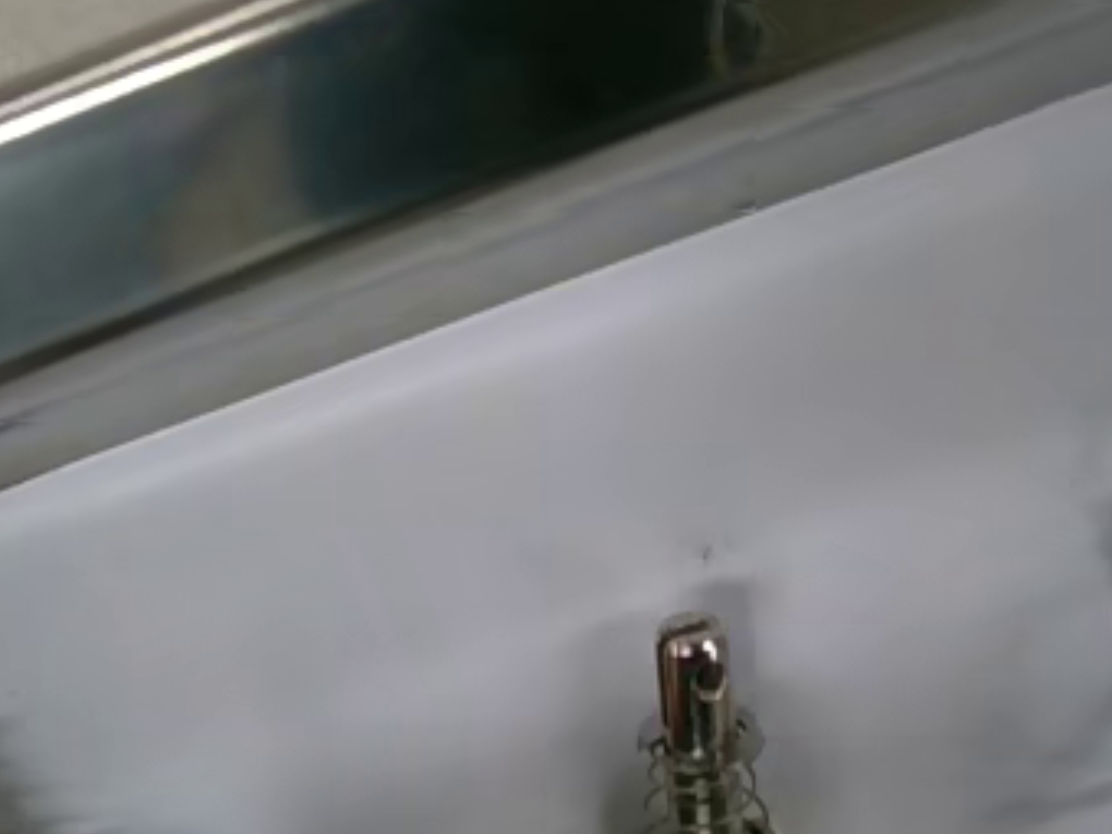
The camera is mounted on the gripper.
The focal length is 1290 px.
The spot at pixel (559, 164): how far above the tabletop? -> It's 2.9 centimetres up.
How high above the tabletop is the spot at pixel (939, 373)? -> It's 0.0 centimetres up.
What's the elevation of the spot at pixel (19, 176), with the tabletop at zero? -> Its height is 2.9 centimetres.
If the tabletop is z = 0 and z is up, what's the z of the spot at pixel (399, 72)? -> It's 2.9 centimetres up.
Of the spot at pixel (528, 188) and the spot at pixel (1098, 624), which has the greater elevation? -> It's the spot at pixel (528, 188).
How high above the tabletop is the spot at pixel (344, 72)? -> Its height is 2.9 centimetres.
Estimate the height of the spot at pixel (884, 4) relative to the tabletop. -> It's 3.0 centimetres up.
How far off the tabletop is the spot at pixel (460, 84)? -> Its height is 2.9 centimetres.
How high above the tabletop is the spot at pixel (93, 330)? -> It's 2.9 centimetres up.
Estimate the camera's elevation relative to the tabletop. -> The camera is at 9.3 centimetres.
